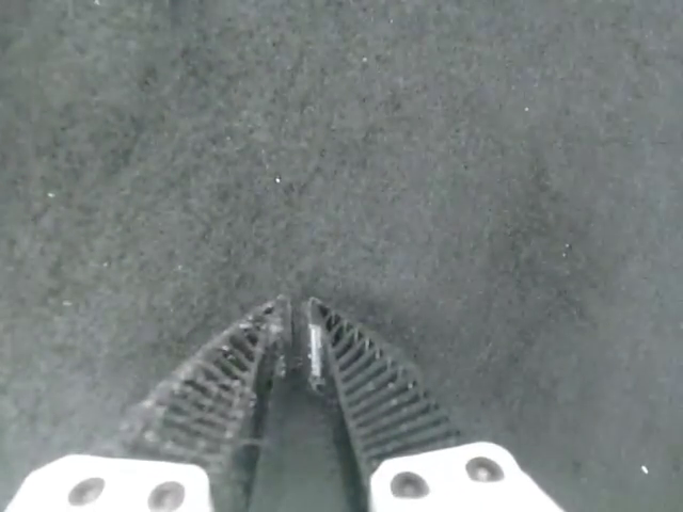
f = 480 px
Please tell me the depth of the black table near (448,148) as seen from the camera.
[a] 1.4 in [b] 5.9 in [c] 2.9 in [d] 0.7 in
[b] 5.9 in
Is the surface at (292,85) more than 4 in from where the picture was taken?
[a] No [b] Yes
[b] Yes
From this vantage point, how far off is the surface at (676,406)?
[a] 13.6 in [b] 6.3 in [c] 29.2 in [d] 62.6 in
[b] 6.3 in
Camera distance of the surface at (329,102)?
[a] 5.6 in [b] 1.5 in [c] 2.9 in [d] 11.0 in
[a] 5.6 in
